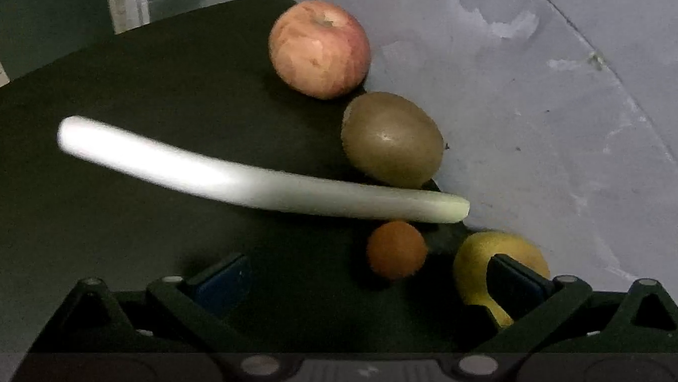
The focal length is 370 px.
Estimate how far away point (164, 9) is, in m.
0.490
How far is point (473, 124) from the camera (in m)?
0.214
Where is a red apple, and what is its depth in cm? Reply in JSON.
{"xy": [319, 49], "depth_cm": 21.6}
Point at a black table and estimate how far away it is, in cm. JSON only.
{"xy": [90, 231], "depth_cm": 16.0}
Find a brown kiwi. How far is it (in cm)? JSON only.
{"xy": [392, 140], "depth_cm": 20.8}
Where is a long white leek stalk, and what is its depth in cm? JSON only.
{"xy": [246, 178], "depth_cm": 18.6}
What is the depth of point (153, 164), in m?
0.172
